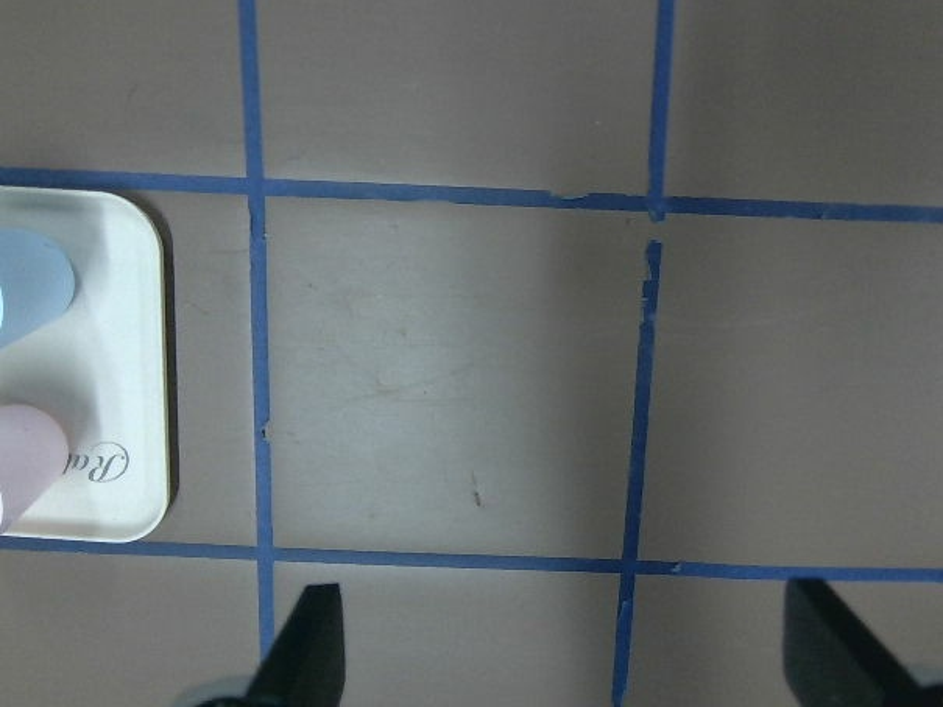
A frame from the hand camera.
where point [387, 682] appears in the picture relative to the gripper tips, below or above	below
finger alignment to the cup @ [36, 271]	27 cm left; 7 cm up
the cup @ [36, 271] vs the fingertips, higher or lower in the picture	higher
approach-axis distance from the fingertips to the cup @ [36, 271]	25 cm
